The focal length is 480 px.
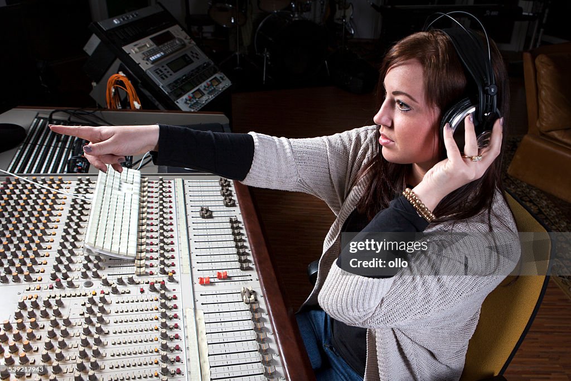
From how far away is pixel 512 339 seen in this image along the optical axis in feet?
3.26

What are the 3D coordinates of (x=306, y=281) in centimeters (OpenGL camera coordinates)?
(10, -44, -229)

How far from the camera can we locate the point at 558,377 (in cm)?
189

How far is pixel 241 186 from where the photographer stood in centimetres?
138

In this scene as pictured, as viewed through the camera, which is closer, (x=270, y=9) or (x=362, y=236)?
(x=362, y=236)

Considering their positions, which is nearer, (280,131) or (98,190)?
(98,190)

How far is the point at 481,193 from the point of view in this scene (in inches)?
39.2

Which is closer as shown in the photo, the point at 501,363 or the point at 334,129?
the point at 501,363

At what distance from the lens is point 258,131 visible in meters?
3.84

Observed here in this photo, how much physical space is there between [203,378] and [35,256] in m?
0.51

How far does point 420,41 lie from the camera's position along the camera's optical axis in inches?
38.0

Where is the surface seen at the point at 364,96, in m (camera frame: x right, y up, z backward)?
(0.84, 1.00, -5.06)

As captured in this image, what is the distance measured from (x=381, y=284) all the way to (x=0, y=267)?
809 millimetres

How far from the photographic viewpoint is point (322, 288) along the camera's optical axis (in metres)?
1.00

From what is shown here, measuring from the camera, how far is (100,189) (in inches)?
50.2

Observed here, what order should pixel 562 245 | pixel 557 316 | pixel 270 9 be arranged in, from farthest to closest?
pixel 270 9, pixel 562 245, pixel 557 316

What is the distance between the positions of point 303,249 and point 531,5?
5.83m

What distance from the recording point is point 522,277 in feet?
3.25

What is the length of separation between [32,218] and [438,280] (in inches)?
38.1

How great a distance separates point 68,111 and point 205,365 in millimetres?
1341

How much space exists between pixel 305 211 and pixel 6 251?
6.48ft

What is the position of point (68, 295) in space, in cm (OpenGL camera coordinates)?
(-44, -21, -97)

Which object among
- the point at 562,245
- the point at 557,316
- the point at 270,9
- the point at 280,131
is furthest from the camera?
the point at 270,9
